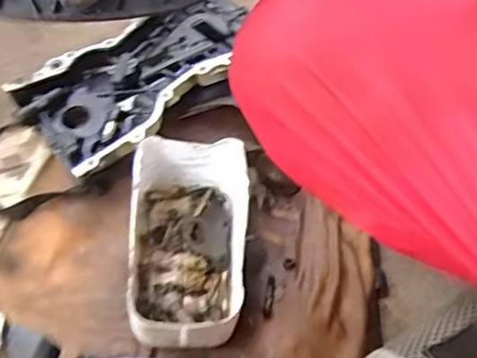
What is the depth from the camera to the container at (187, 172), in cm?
64.1
